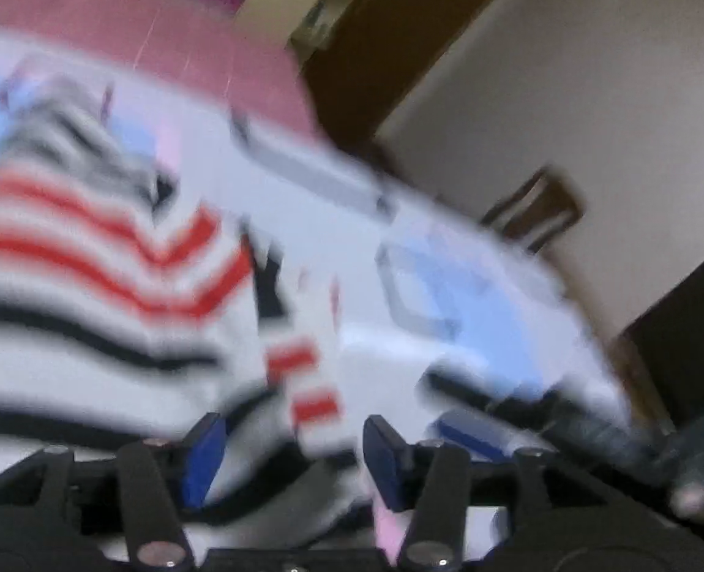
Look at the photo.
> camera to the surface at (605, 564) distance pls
5.2cm
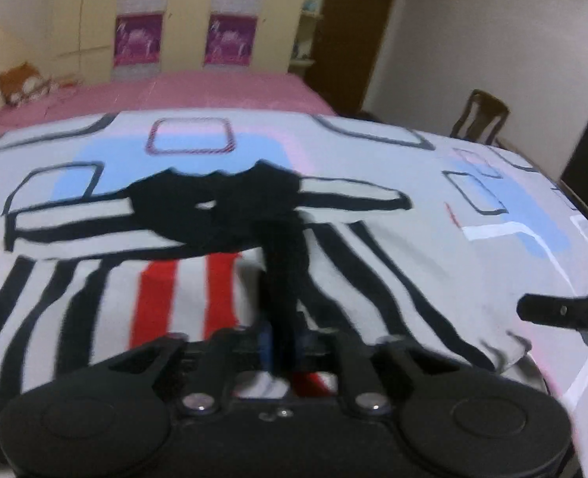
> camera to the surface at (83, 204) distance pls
19.2cm
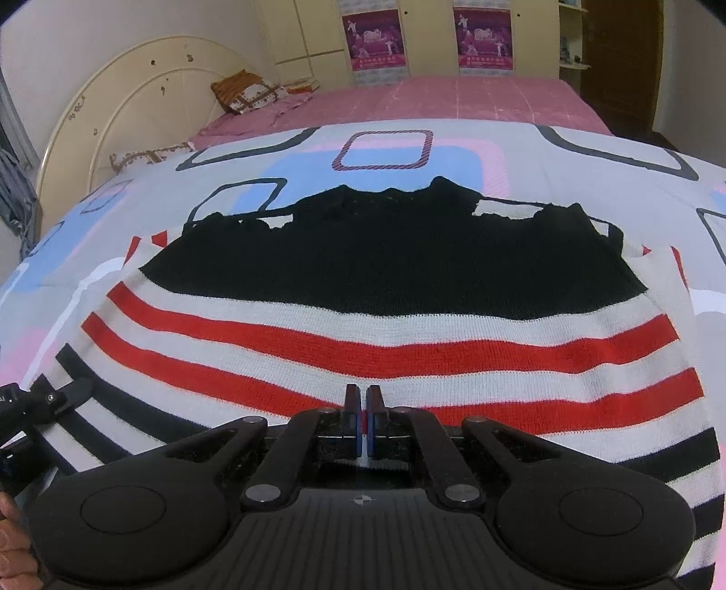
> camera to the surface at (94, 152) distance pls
88.6cm
